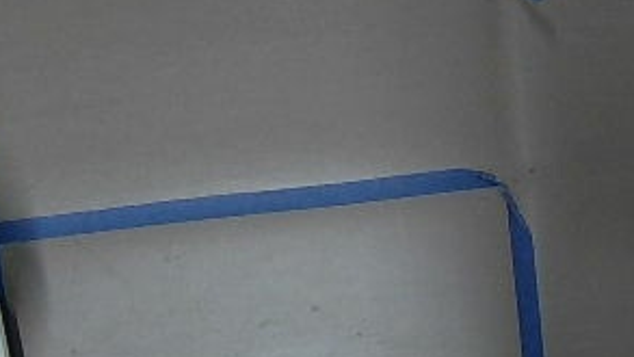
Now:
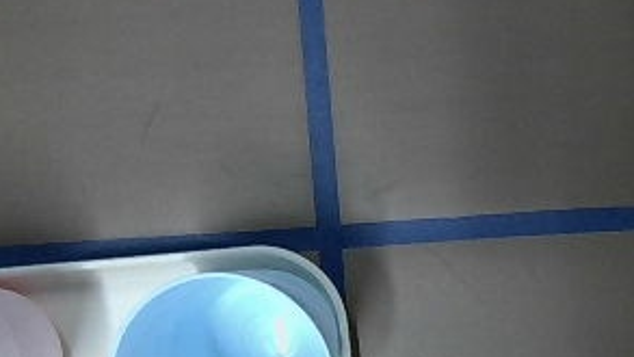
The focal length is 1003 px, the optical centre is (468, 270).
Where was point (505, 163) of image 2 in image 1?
[140, 157]
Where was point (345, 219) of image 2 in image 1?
out of view
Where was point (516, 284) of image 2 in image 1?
[160, 268]
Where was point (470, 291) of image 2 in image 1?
[119, 276]
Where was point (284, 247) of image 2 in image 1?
out of view
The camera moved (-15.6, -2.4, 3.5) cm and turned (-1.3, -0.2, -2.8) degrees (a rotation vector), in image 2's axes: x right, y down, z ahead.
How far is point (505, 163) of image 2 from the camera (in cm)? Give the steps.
Match in image 1: (140, 157)
Lens distortion: small
Corrected for the turn = (140, 157) rotated by (1.3, 0.2, 2.8) degrees = (149, 118)
Shift in x = 149 - 505 = -356 px
Pixels from centre = 149 - 468 = -319 px
Depth = (focal length * move right - pixels from centre * move ahead) / shift = (1003 * (-15.6) - (-319) * 3.5) / (-356) = (-15646.8 - (-1116.5)) / (-356) = -14530.3 / (-356) = 40.8 cm
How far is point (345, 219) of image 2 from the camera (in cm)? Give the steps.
Match in image 1: out of view, so can't triangulate
Depth by eye ≈ 41.3 cm
